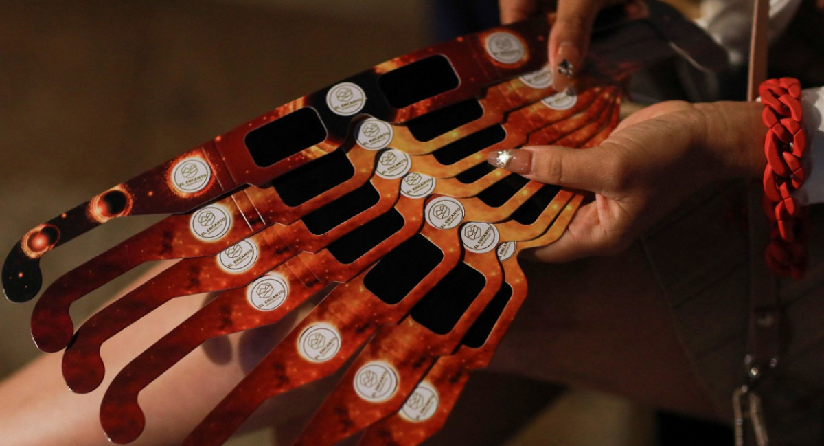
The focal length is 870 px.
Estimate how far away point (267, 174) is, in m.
0.417
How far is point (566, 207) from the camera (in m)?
0.435
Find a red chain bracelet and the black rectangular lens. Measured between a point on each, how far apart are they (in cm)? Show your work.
Red chain bracelet: at (784, 174), depth: about 43.7 cm
Black rectangular lens: at (285, 136), depth: about 42.9 cm
Offset in the image plane: about 25.0 cm
Depth offset = 43.7 - 42.9 = 0.8 cm
Distance = sqrt(offset in the image plane^2 + depth offset^2) = sqrt(25.0^2 + 0.8^2) = 25.0 cm
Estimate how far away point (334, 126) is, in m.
0.434
